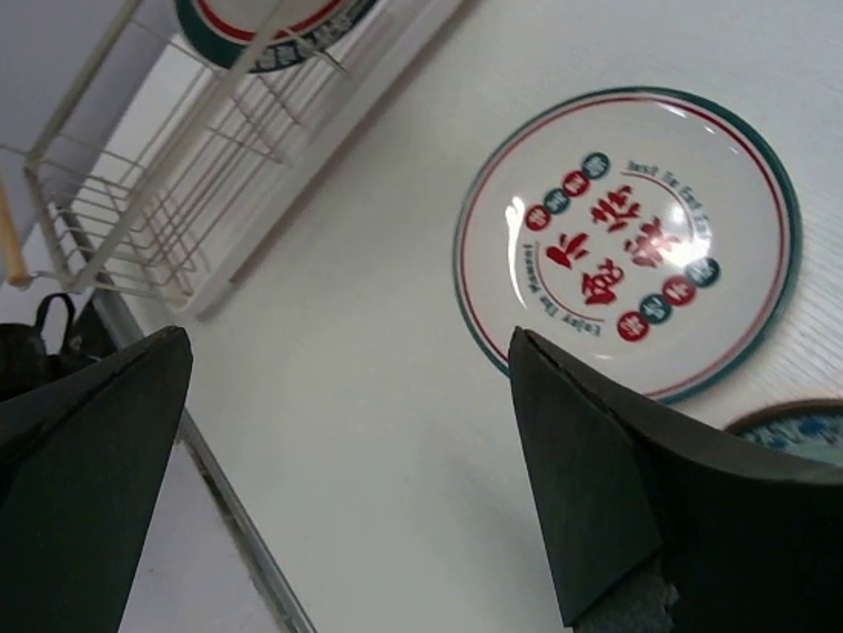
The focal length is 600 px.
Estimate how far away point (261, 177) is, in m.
0.562
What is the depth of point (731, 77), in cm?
35.8
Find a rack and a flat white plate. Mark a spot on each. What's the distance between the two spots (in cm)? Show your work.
Rack: at (146, 189), depth ≈ 44.4 cm
Flat white plate: at (628, 241), depth ≈ 37.3 cm
Offset across the image ≈ 33.0 cm
Depth offset = 44.4 − 37.3 = 7.1 cm
Distance = √(offset across the image² + depth offset²) = √(33.0² + 7.1²) = 33.8 cm
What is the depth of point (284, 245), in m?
0.542
